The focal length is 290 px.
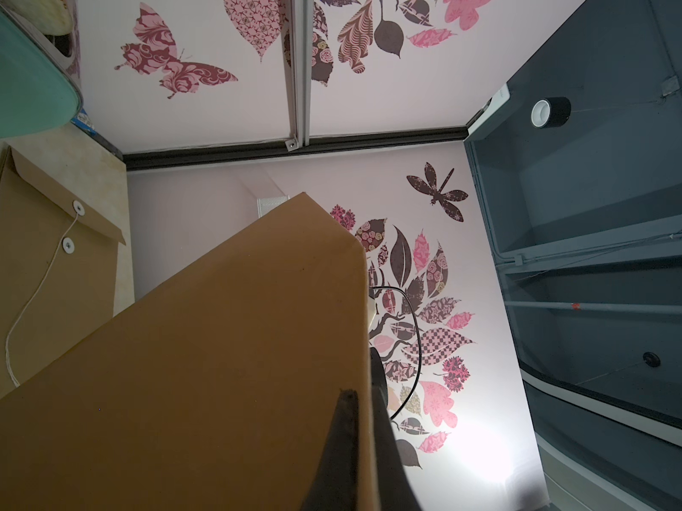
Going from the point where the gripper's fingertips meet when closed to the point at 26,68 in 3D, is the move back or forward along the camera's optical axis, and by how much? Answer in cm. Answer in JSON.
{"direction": "forward", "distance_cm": 11.4}

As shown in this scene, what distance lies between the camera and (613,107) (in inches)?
80.75

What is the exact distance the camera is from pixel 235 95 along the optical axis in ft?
1.96

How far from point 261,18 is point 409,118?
17.81 inches

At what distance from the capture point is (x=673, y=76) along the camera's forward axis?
5.560ft

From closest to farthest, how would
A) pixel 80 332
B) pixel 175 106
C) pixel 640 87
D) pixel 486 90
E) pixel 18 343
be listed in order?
pixel 18 343 < pixel 80 332 < pixel 175 106 < pixel 486 90 < pixel 640 87

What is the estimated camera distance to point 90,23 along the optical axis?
0.41 metres

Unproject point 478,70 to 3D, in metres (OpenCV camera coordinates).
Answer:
(0.312, -0.394, 0.620)

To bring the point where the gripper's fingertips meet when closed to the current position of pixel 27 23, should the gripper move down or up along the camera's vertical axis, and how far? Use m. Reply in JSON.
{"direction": "up", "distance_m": 0.197}

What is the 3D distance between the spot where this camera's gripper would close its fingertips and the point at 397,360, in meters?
0.71

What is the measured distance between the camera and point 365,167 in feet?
2.73

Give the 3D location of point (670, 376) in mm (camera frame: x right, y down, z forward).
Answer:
(2378, 817, 1964)

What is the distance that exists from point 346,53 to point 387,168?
1.166ft

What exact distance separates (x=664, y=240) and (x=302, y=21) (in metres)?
2.33

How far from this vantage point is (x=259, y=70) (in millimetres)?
541

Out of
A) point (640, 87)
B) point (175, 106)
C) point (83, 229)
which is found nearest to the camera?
point (83, 229)

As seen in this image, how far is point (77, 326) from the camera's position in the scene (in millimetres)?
470

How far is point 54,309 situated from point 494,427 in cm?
96.1

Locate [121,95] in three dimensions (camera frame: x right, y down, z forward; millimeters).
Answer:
(-408, -281, 547)

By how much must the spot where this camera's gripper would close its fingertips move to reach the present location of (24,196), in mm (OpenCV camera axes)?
(-431, -123, 310)

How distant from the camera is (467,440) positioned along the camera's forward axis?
75.7 centimetres

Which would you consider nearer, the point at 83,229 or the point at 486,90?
the point at 83,229

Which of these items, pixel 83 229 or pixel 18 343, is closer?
pixel 18 343

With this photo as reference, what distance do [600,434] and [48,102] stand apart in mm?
3363

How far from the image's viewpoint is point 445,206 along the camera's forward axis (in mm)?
848

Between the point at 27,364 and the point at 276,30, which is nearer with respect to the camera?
the point at 27,364

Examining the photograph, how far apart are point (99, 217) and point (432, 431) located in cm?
87.0
